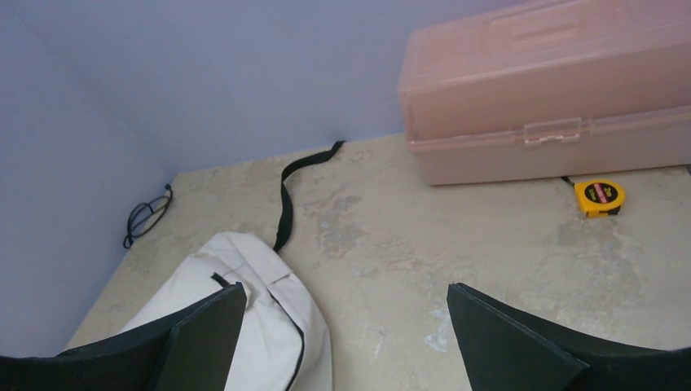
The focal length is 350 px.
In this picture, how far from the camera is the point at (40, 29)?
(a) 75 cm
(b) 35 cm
a
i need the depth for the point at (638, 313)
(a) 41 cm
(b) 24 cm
a
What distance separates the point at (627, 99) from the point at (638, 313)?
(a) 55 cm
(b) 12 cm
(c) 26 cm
c
